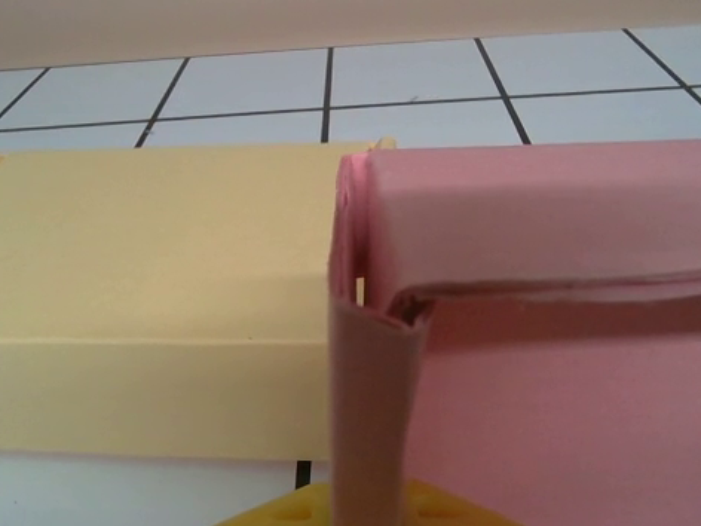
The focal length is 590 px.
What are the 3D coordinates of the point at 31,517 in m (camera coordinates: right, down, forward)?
(-0.084, 0.067, 0.150)

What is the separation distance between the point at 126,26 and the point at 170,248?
1.126 feet

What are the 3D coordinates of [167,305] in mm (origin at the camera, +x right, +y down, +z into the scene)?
(-47, 11, 149)

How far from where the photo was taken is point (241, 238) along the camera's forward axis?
0.558 feet

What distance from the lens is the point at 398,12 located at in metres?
0.436

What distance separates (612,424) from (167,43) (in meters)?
0.434

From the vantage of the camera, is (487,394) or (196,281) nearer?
(487,394)

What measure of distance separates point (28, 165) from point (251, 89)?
0.567ft

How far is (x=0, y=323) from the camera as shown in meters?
0.149

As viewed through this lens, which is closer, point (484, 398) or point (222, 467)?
point (484, 398)

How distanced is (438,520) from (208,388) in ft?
0.274

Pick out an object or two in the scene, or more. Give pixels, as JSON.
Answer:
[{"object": "box", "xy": [597, 220]}]

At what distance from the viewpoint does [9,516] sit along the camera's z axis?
0.151 metres

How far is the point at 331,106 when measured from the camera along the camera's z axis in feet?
1.111

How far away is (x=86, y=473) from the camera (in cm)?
16.0

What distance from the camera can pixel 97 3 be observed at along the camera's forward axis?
43.5cm

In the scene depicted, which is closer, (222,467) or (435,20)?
(222,467)

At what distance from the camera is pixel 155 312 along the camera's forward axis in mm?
148
